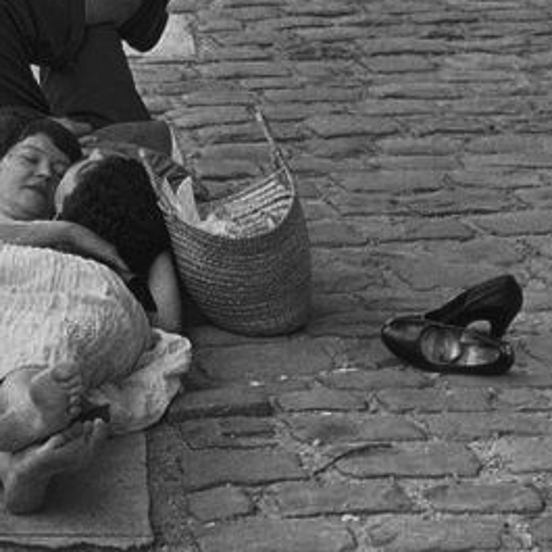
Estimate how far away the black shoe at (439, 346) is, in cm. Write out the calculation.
Edges: (380, 337), (514, 357)
Physical span across the line of sight ≈ 25.4 cm
Apparent span = sqrt((514 - 380)^2 + (357 - 337)^2) = 135 px
Focal length ≈ 2620 px
Depth = focal length * physical span / apparent span = 2620 * 25.4 / 135 = 492.9 cm
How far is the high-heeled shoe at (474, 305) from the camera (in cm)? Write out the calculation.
Edges: (431, 323), (515, 276)
Physical span across the line of sight ≈ 18.1 cm
Apparent span = sqrt((515 - 431)^2 + (323 - 276)^2) = 96 px
Depth = focal length * physical span / apparent span = 2620 * 18.1 / 96 = 494.0 cm
